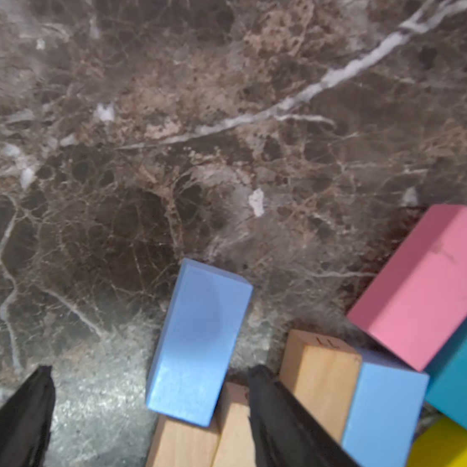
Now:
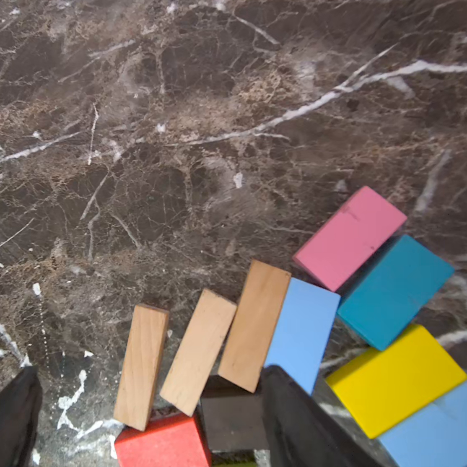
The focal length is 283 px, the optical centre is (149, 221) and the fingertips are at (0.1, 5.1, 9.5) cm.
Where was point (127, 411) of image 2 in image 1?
out of view
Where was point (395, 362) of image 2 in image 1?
out of view
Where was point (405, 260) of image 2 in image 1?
out of view
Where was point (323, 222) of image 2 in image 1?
[390, 260]
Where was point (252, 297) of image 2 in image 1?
[308, 398]
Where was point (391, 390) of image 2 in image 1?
out of view
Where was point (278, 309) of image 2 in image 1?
[345, 411]
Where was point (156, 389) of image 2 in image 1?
out of view
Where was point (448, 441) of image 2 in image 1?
out of view
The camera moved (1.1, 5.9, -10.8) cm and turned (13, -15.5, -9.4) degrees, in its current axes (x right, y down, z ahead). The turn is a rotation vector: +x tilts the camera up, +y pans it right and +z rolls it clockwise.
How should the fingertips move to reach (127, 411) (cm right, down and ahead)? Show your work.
Same point in image 1: out of view, so can't triangulate
Depth by eye ≈ 19.8 cm
Right of the camera ≈ -1.6 cm
Down from the camera ≈ 12.4 cm
Offset = (right, down, depth) - fingertips = (-1.6, 12.4, 19.8) - (0.1, 5.1, 9.5) = (-1.7, 7.3, 10.3) cm
Between the fingers? no
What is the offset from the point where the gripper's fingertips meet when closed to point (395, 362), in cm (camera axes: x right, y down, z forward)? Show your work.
Same point in image 1: out of view, so can't triangulate
Depth by eye ≈ 16.0 cm
Right of the camera ≈ 14.0 cm
Down from the camera ≈ 7.5 cm
Offset = (right, down, depth) - fingertips = (14.0, 7.5, 16.0) - (0.1, 5.1, 9.5) = (13.9, 2.4, 6.5) cm
Between the fingers? no
